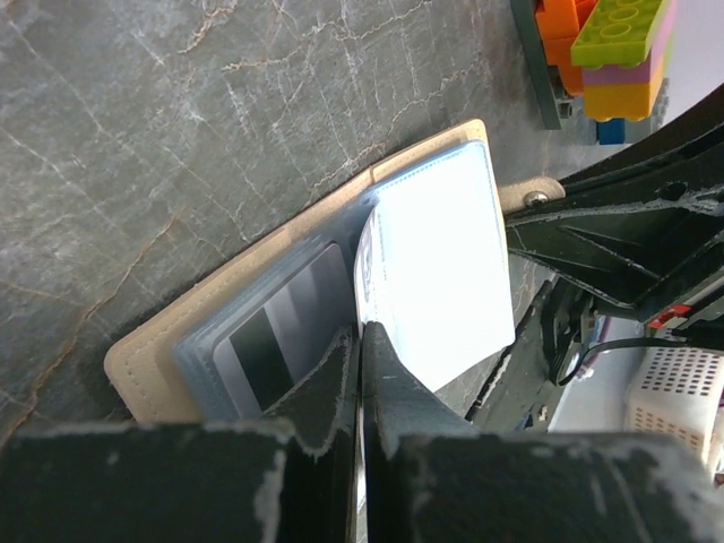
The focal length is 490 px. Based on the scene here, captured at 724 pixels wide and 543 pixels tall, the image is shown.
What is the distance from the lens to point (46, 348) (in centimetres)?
9.5

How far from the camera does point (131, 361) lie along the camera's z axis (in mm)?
105

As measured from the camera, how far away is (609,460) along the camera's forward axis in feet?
0.105

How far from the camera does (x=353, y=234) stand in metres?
0.159

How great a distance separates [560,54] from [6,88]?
249mm

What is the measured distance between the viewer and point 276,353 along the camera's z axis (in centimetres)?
13.0

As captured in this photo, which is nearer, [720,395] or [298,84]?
[298,84]

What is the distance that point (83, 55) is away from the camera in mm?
94

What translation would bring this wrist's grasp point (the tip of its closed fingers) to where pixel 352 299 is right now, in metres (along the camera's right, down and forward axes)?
(-0.003, -0.010, 0.009)

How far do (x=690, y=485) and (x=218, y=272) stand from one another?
110 millimetres

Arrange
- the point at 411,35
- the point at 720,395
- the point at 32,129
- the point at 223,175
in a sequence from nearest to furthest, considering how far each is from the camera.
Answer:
the point at 32,129, the point at 223,175, the point at 411,35, the point at 720,395

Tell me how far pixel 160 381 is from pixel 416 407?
0.197 ft

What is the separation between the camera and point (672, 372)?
660 millimetres

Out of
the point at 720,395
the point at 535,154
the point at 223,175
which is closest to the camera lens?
the point at 223,175

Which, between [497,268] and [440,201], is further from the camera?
[497,268]

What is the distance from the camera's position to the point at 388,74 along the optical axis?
16.9 cm

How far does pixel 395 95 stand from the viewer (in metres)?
0.174

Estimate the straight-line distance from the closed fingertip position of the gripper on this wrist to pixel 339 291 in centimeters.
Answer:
1.5

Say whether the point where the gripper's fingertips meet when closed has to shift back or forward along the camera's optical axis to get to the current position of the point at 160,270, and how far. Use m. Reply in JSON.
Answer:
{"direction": "back", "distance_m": 0.038}

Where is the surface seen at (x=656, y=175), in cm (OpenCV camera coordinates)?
(11.6, -3.8, 19.0)

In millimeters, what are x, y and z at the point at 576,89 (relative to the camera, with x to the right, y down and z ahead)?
(119, -101, 269)

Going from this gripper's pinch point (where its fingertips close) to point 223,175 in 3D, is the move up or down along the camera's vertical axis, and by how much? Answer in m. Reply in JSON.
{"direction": "up", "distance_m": 0.043}

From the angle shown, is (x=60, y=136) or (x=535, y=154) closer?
(x=60, y=136)

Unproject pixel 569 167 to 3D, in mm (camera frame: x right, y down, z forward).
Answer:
(149, -74, 348)

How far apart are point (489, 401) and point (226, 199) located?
214mm

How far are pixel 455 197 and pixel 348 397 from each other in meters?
0.113

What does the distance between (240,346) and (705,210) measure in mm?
177
